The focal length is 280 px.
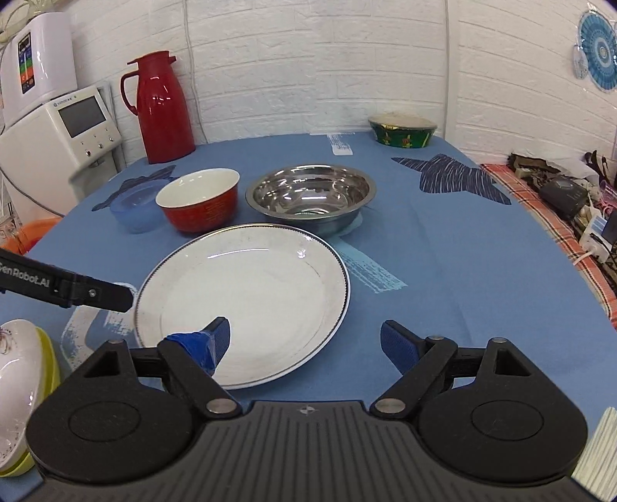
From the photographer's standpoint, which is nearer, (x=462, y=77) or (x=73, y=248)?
(x=73, y=248)

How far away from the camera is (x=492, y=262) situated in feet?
0.851

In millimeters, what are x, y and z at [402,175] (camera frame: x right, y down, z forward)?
(156, -126, 449)

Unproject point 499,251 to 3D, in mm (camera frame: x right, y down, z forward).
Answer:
(215, 0, 272)

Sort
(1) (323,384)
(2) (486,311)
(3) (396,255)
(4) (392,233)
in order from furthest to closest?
1. (4) (392,233)
2. (3) (396,255)
3. (2) (486,311)
4. (1) (323,384)

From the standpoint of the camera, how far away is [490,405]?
49 mm

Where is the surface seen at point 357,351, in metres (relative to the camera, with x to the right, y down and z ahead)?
(0.035, 0.072, 0.198)

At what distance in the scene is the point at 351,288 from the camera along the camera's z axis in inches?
9.83

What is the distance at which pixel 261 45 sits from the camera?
0.577m

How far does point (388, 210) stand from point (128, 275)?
32.4cm

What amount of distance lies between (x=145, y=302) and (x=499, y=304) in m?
0.308

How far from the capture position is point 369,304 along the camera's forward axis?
0.233 metres

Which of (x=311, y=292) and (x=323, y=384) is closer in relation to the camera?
(x=323, y=384)

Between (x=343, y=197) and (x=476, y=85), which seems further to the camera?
(x=476, y=85)

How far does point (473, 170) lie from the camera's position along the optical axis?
46.5cm

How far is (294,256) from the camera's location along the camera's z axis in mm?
265

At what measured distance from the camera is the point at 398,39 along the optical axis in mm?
547

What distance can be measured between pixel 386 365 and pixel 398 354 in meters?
0.088

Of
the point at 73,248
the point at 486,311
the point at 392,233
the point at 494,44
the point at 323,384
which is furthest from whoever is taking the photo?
the point at 494,44

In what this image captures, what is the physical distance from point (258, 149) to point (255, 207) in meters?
0.385

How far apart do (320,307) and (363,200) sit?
12.4 cm

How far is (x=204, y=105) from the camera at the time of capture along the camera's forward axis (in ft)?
2.206

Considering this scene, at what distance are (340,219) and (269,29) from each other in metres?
0.592
